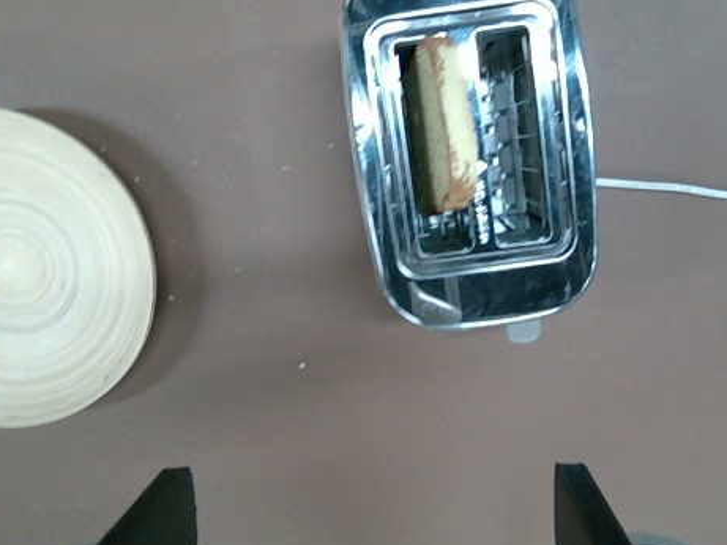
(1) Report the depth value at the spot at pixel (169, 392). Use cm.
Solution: 64.3 centimeters
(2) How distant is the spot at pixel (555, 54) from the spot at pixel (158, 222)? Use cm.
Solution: 40.7 centimeters
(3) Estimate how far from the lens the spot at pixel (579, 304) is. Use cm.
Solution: 58.1 centimeters
